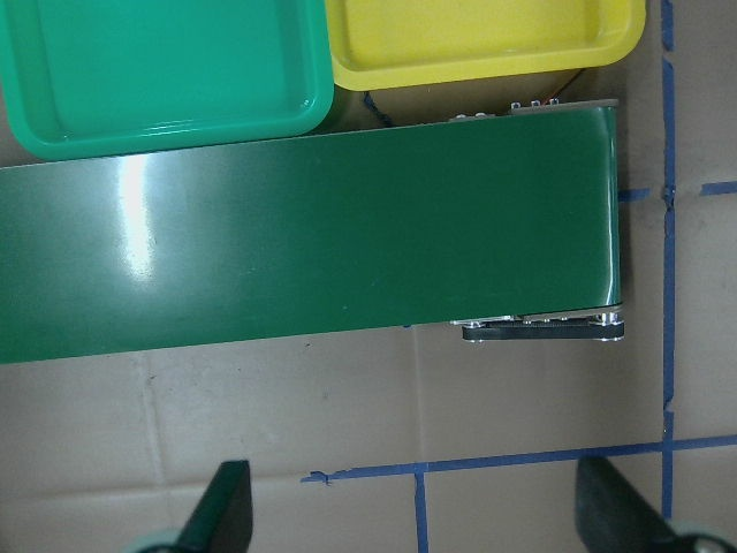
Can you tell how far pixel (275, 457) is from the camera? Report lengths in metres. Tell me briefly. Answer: From the lens, pixel (275, 457) is about 0.506 metres away.
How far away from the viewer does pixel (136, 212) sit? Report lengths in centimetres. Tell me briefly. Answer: The z-distance from the camera to pixel (136, 212) is 39.4 centimetres.
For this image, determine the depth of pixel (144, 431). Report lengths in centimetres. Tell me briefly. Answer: From the lens, pixel (144, 431) is about 50.1 centimetres away.
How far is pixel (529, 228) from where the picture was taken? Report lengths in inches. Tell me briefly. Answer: Looking through the camera, pixel (529, 228) is about 15.7 inches away.
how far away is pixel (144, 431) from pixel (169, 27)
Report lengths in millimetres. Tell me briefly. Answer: The Euclidean distance from pixel (169, 27) to pixel (144, 431) measures 362 millimetres.
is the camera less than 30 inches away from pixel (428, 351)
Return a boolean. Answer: true
